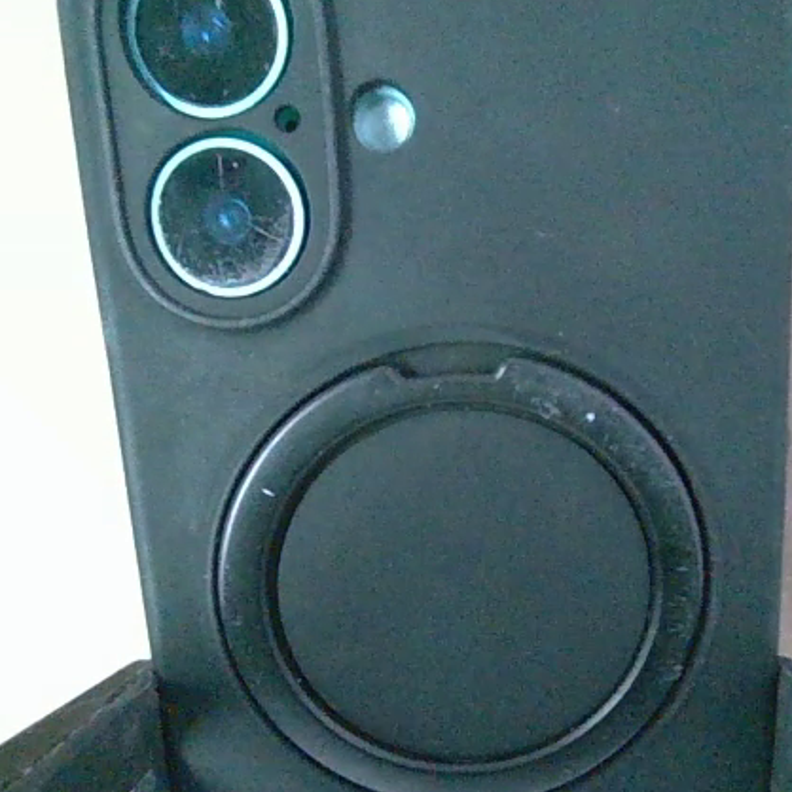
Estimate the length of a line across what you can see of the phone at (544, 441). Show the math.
Actual span ≈ 7.3 cm
Edges: (122, 441), (785, 441)
Span in pixels = 785 - 122 = 663 px
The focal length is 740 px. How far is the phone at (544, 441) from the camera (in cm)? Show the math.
Depth = focal length * actual span / span in pixels = 740 * 7.3 / 663 = 8.1 cm
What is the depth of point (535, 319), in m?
0.079
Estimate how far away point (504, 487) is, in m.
0.082
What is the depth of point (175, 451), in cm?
8.1
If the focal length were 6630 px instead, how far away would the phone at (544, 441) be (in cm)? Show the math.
Depth = focal length * actual span / span in pixels = 6630 * 7.3 / 663 = 73.0 cm
